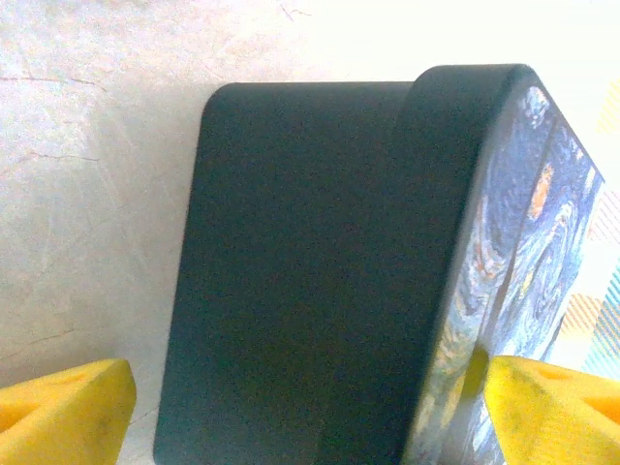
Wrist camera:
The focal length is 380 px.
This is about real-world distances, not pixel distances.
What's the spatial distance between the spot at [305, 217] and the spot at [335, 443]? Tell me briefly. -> They're about 4.2cm apart.
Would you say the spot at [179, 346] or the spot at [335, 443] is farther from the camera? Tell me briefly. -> The spot at [179, 346] is the farther one.
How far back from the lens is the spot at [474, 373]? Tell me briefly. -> 8.1cm or so.
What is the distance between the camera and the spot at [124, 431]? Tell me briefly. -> Somewhere near 9.1cm.
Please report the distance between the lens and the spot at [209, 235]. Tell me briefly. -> That's 9.7cm.
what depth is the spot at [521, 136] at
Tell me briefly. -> The depth is 6.1cm.
